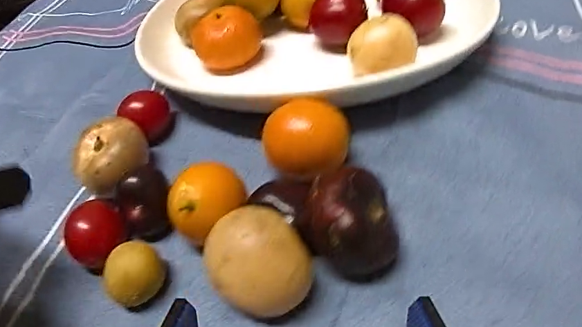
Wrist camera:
With respect to the white oval plate at (457, 52), what is the relative position of the big tan pear at (258, 261) along the camera's left/right, up/down and forward/back axes? Roughly is fine.
0.09 metres to the left, 0.09 metres down and 0.06 metres back
Would the big tan pear be narrow enough to fit between fingers spread 0.02 metres apart?
no
